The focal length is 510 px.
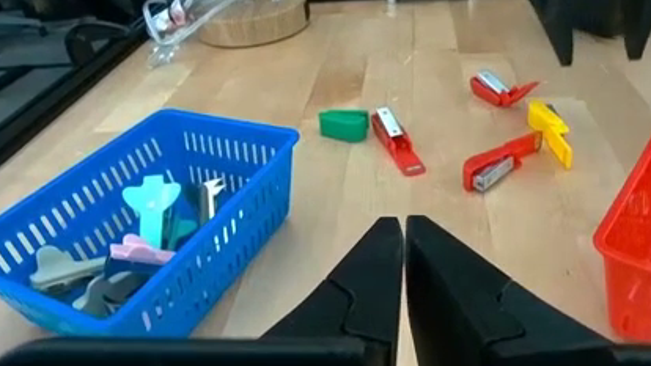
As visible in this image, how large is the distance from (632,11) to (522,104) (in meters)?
0.108

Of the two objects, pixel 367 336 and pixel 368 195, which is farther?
pixel 368 195

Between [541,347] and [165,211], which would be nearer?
[541,347]

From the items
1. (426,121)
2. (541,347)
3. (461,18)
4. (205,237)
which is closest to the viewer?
(541,347)

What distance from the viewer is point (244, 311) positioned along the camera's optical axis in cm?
27.8

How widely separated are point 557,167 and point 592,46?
23.3cm

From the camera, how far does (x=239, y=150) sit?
334 millimetres

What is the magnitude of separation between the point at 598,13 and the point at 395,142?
11.91 inches

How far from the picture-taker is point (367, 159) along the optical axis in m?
0.379

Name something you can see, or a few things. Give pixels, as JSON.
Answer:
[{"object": "blue basket", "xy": [143, 231]}]

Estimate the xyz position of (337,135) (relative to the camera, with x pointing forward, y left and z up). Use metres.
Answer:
(0.405, -0.010, 0.038)

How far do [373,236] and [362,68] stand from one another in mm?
440

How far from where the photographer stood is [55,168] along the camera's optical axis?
417 millimetres

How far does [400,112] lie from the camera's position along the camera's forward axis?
0.432 m

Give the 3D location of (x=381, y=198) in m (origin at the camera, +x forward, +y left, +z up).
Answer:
(0.341, -0.038, -0.010)

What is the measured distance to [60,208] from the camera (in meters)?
0.292

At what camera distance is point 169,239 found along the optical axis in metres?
0.300

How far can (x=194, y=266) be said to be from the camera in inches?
9.62
